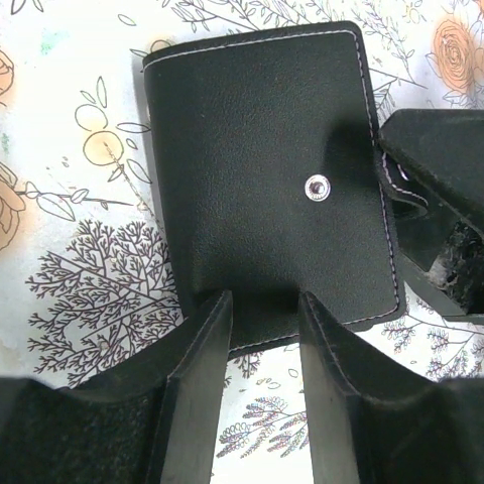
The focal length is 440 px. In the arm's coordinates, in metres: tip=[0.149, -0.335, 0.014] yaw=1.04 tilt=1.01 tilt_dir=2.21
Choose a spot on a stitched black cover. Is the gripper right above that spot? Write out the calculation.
Stitched black cover: pixel (260, 96)
Going straight down, the gripper lands at: (263, 301)
Gap right in the picture: about -0.005 m
Gap up in the picture: about 0.068 m
Picture right, in the arm's axes = (cos(yaw), sin(yaw)) = (cos(1.04), sin(1.04)) = (0.506, 0.862)
Picture up, in the arm's axes = (-sin(yaw), cos(yaw)) = (-0.862, 0.506)
Move = gap right * picture right + gap up * picture up = -0.005 * (0.506, 0.862) + 0.068 * (-0.862, 0.506) = (-0.061, 0.030) m
Goal = tip + move = (0.149, -0.335) + (-0.061, 0.030) = (0.088, -0.305) m
Distance to move = sqrt((-0.061)^2 + 0.030^2) = 0.068 m
Lined up (within 0.02 m)? 0.068 >= 0.02, so no
